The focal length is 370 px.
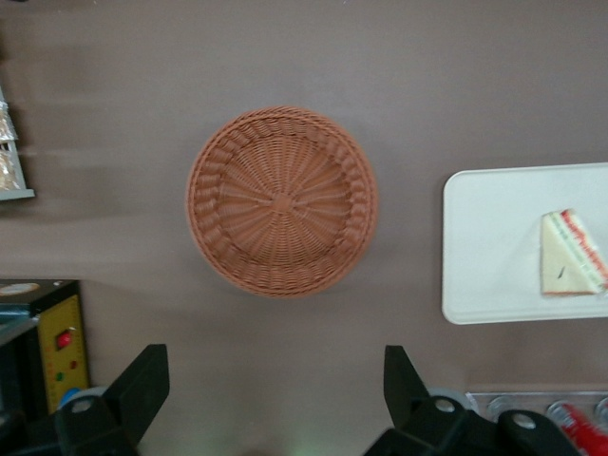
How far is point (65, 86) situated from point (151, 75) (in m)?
0.142

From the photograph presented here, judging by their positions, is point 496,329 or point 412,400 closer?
point 412,400

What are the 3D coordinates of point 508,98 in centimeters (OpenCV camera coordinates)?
(32.2, -21.5, 58.4)

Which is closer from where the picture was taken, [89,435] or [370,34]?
[89,435]

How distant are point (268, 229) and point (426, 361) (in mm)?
372

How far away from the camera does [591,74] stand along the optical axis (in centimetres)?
57.6

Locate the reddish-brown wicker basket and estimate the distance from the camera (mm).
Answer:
(281, 199), 605 mm

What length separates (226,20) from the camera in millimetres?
567

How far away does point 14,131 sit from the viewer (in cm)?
58.3

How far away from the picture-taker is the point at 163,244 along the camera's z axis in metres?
0.632

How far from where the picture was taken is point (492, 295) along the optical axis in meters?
0.642

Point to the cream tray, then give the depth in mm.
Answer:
(484, 247), 627 mm

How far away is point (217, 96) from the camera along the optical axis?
587 mm

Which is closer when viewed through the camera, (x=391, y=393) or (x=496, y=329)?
(x=391, y=393)

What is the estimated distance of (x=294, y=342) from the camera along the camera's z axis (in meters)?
0.661

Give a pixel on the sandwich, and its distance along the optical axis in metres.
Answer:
(573, 266), 0.583 metres

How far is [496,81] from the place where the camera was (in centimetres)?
57.9

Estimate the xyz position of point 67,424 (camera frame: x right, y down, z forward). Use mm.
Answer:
(-63, 51, 97)

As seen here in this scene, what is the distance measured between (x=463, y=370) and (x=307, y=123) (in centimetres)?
51.5

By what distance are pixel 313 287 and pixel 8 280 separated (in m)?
0.533
